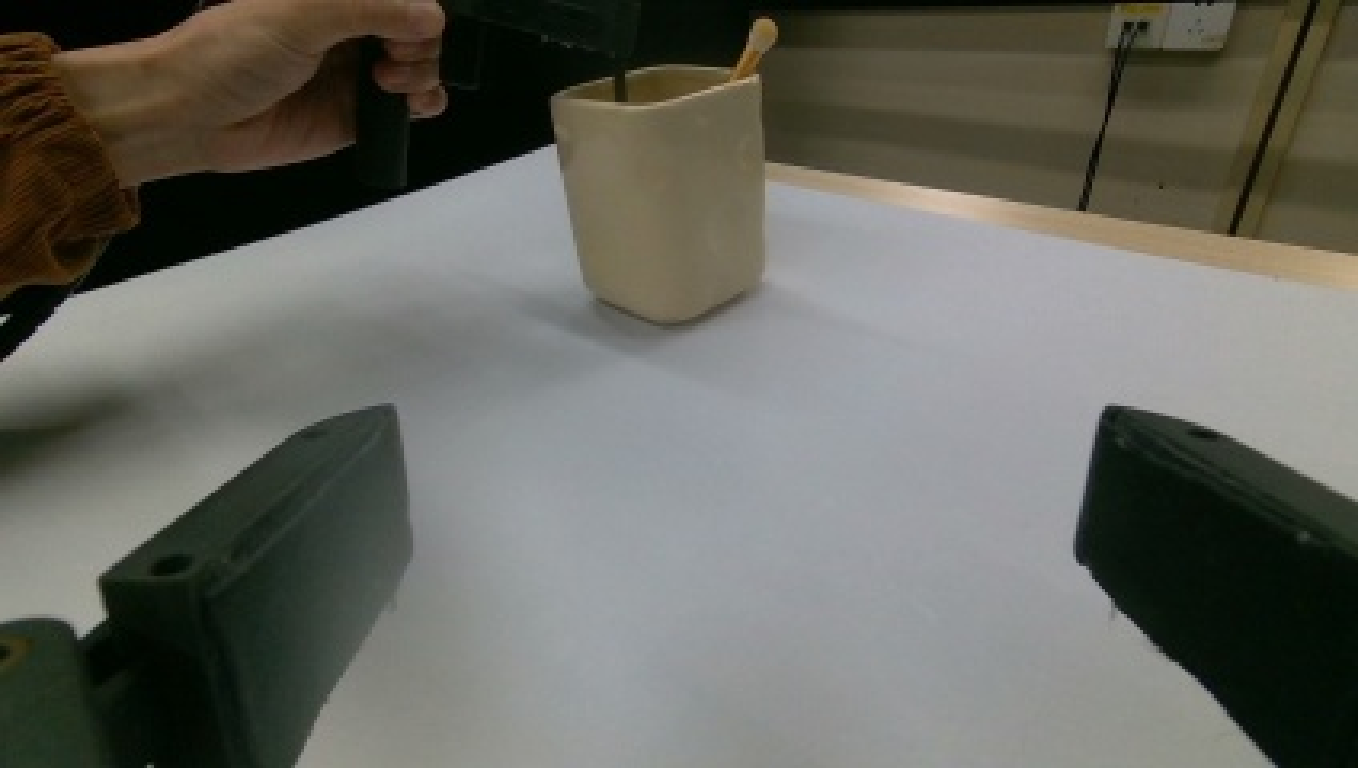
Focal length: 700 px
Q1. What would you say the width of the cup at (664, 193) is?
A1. It's about 0.097 meters across.

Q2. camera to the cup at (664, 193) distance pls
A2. It's 0.313 meters away.

